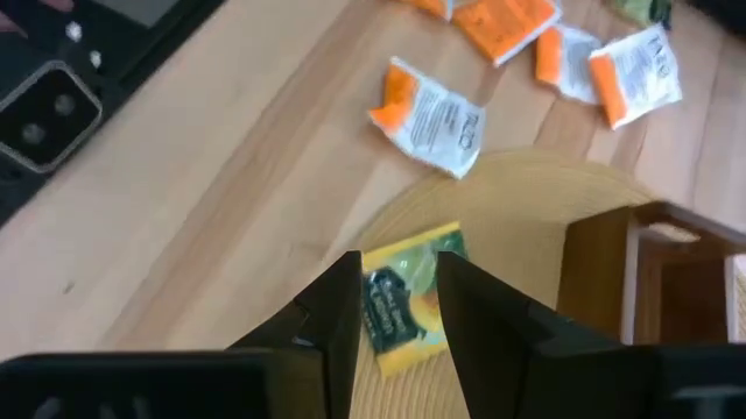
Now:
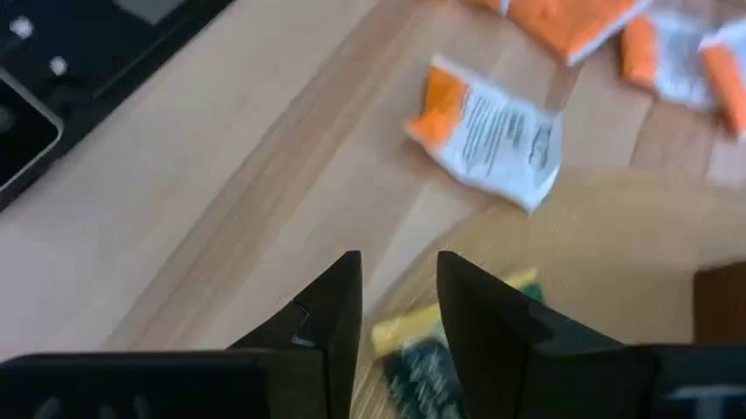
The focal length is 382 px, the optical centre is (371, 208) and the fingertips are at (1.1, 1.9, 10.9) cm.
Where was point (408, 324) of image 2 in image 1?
[369, 258]
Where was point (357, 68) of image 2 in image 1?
[330, 63]
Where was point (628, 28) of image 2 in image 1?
[542, 38]
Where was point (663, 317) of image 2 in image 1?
[543, 256]
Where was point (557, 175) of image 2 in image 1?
[479, 153]
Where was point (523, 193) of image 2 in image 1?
[454, 167]
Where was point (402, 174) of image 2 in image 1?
[365, 151]
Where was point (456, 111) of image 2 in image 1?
[407, 102]
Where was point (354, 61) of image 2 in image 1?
[328, 57]
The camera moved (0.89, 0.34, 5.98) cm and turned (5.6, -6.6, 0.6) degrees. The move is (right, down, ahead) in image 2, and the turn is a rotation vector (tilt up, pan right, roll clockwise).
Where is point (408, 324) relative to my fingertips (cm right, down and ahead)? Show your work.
Match in image 1: (369, 258)
Lens distortion: small
Corrected for the turn = (369, 258) rotated by (-5.6, 6.6, -0.6) degrees = (414, 297)
Parallax in y = 297 - 324 = -27 px
Pixels from centre = 297 - 208 = 89 px
Depth = (focal length * move down - pixels from centre * move ahead) / parallax = (382 * 0.34 - 89 * 5.98) / (-27) = (129.88 - 532.22) / (-27) = -402.34 / (-27) = 14.9 cm
Right of the camera = (x - centre x) * depth / focal length = (408 - 371) * 14.9 / 382 = 1.4 cm
Down from the camera = (y - centre y) * depth / focal length = (324 - 208) * 14.9 / 382 = 4.5 cm
Offset = (right, down, depth) - fingertips = (1.4, 4.5, 14.9) - (1.1, 1.9, 10.9) = (0.3, 2.6, 4.0) cm
Between the fingers? no
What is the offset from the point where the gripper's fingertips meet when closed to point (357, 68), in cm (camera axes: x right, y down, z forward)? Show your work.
Match in image 1: (330, 63)
Lens distortion: small
Corrected for the turn = (330, 63) rotated by (-5.6, 6.6, -0.6) degrees = (374, 105)
Parallax in y = 105 - 68 = 37 px
Pixels from centre = 105 - 208 = -103 px
Depth = (focal length * move down - pixels from centre * move ahead) / parallax = (382 * 0.34 - (-103) * 5.98) / 37 = (129.88 - (-615.94)) / 37 = 745.82 / 37 = 20.2 cm
Right of the camera = (x - centre x) * depth / focal length = (357 - 371) * 20.2 / 382 = -0.7 cm
Down from the camera = (y - centre y) * depth / focal length = (68 - 208) * 20.2 / 382 = -7.4 cm
Offset = (right, down, depth) - fingertips = (-0.7, -7.4, 20.2) - (1.1, 1.9, 10.9) = (-1.8, -9.3, 9.3) cm
Between the fingers? no
